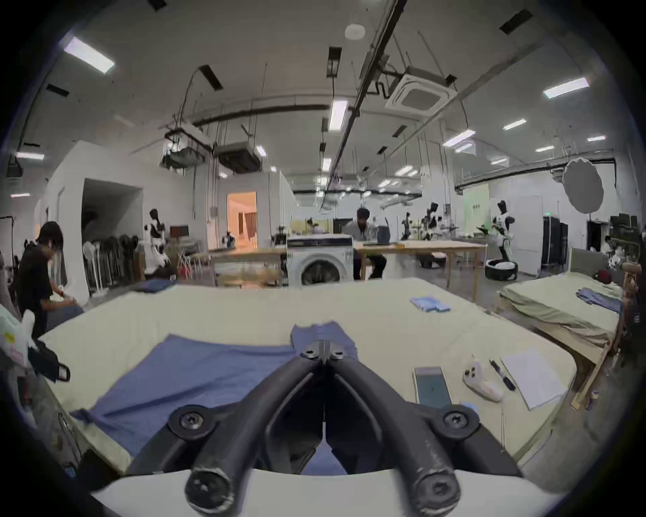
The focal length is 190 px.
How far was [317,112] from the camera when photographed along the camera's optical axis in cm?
568.1

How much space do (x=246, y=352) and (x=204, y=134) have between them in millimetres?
5120

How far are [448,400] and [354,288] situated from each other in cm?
83.5

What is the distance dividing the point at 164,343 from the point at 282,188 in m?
7.046

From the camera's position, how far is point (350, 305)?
846 millimetres

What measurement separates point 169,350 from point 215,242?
21.566ft

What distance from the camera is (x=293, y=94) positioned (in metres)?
4.269

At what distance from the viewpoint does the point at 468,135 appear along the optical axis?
327.7 cm

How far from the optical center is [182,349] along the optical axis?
454 millimetres

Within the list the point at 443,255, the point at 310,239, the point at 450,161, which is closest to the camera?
the point at 310,239

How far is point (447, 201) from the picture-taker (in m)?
5.828

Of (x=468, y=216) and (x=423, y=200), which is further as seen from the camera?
(x=423, y=200)

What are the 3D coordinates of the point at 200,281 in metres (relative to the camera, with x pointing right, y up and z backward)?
(-2.577, -0.476, -3.499)

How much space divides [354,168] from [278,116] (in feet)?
15.568

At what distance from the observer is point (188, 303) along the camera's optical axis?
827 mm

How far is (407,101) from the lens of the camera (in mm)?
2475

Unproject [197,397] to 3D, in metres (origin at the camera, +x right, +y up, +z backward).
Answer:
(-0.285, -0.315, -0.295)

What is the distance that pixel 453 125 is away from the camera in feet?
17.144

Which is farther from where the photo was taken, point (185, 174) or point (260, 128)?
point (260, 128)

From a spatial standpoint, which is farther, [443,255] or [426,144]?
[426,144]

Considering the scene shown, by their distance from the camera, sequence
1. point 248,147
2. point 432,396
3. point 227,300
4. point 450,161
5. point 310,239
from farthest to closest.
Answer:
point 450,161 > point 248,147 > point 310,239 > point 227,300 > point 432,396

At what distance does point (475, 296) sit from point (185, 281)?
16.767 ft

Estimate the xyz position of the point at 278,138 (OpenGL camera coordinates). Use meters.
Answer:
(-2.004, 5.399, -7.408)
